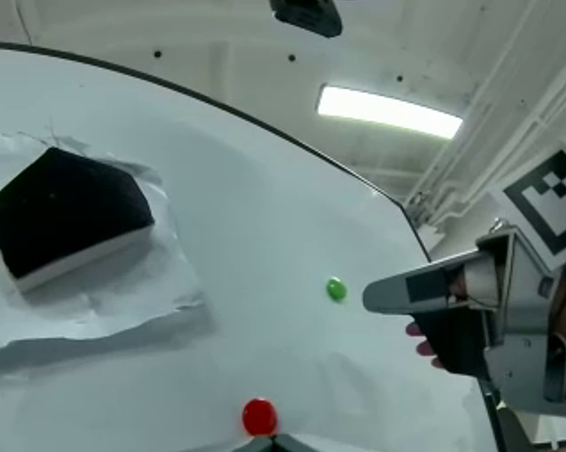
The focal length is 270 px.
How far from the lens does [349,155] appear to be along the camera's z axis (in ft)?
10.12

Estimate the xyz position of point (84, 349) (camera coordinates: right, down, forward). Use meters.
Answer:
(-0.125, 0.071, 0.130)

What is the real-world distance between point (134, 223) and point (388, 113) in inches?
80.36

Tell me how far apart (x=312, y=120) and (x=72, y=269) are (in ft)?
9.34

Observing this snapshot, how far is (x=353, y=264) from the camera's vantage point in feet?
1.31

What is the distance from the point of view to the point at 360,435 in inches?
8.08

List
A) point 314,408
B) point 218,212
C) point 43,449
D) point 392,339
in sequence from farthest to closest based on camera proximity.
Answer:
point 392,339
point 218,212
point 314,408
point 43,449

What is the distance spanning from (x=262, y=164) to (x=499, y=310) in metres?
0.36

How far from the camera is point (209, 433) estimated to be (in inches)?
5.44

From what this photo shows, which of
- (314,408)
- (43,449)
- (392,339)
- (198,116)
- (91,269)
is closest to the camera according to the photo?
(43,449)

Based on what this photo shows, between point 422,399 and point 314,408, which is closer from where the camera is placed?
point 314,408

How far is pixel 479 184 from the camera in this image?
8.725 ft

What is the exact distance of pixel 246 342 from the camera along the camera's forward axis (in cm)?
20.5

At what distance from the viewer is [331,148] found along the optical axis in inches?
118.30

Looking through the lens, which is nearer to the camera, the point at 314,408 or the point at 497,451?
the point at 314,408

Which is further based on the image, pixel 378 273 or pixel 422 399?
pixel 378 273

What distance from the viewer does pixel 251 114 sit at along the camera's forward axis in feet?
8.60

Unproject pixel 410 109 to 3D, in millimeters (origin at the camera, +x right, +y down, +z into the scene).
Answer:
(895, -860, 1862)

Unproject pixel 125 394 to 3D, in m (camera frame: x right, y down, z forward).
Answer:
(-0.098, 0.099, 0.127)

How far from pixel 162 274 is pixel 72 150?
0.504 feet

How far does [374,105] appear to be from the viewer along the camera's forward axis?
1809mm

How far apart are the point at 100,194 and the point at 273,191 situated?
9.69 inches

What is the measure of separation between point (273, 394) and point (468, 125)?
126.79 inches
